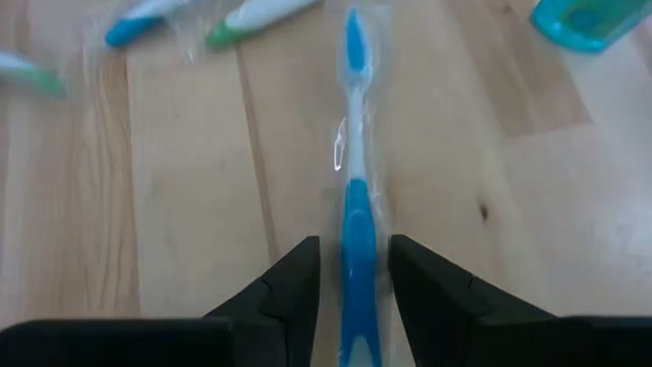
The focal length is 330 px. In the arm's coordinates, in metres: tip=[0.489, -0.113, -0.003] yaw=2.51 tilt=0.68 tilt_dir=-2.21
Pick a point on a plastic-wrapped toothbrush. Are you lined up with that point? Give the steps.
Plastic-wrapped toothbrush: pixel (21, 71)
Where the gripper would land if it went straight down: (358, 244)
Gap right in the image ≈ -0.123 m
Gap up in the image ≈ 0.063 m
Image right, in the arm's axes = (cos(yaw), sin(yaw)) = (cos(2.51), sin(2.51)) = (-0.807, 0.590)
Image up, in the arm's axes = (-sin(yaw), cos(yaw)) = (-0.590, -0.807)
Move = gap right * image right + gap up * image up = -0.123 * (-0.807, 0.590) + 0.063 * (-0.590, -0.807) = (0.062, -0.123) m
Target = tip + move = (0.489, -0.113) + (0.062, -0.123) = (0.551, -0.236) m
Length of the move = sqrt(0.062^2 + (-0.123)^2) = 0.138 m
Lined up (within 0.02 m)? 0.138 >= 0.02, so no
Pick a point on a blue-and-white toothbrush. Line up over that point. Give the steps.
Blue-and-white toothbrush: pixel (125, 36)
Where the gripper would land if it went straight down: (358, 244)
Gap right in the image ≈ -0.090 m
Gap up in the image ≈ 0.082 m
Image right, in the arm's axes = (cos(yaw), sin(yaw)) = (cos(2.51), sin(2.51)) = (-0.807, 0.590)
Image up, in the arm's axes = (-sin(yaw), cos(yaw)) = (-0.590, -0.807)
Move = gap right * image right + gap up * image up = -0.090 * (-0.807, 0.590) + 0.082 * (-0.590, -0.807) = (0.024, -0.119) m
Target = tip + move = (0.489, -0.113) + (0.024, -0.119) = (0.513, -0.232) m
Length of the move = sqrt(0.024^2 + (-0.119)^2) = 0.121 m
Lined up before the move (within 0.02 m)? 0.121 >= 0.02, so no
